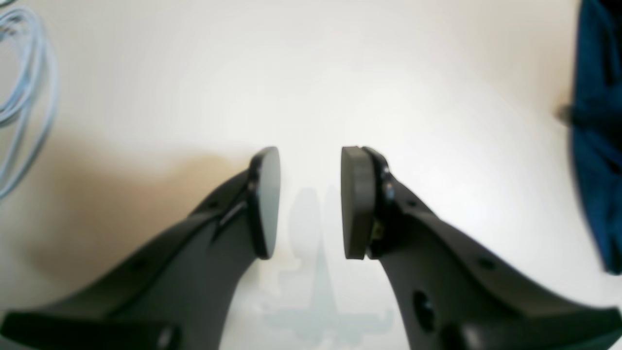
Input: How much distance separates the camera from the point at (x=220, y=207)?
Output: ~8.2 cm.
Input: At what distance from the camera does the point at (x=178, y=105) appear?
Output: ~18.6 cm.
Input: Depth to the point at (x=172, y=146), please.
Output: ~18.6 cm.
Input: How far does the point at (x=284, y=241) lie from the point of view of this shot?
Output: ~17.9 cm.
